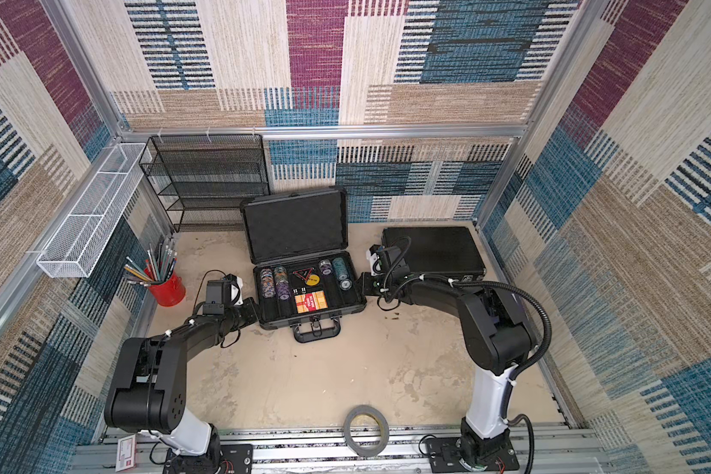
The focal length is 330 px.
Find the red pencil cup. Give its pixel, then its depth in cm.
(173, 289), 96.6 cm
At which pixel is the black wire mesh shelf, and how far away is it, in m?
(183, 166), 1.062 m
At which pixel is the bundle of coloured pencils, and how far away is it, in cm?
(159, 266), 98.1 cm
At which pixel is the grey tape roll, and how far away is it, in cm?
(361, 450), 74.1 cm
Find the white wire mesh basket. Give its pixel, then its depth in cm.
(74, 250), 71.4 cm
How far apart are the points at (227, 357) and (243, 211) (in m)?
0.416
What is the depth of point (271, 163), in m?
1.069
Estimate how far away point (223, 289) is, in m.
0.771
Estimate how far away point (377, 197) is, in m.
1.185
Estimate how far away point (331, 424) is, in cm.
80.1
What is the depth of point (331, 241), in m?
1.053
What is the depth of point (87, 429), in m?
0.813
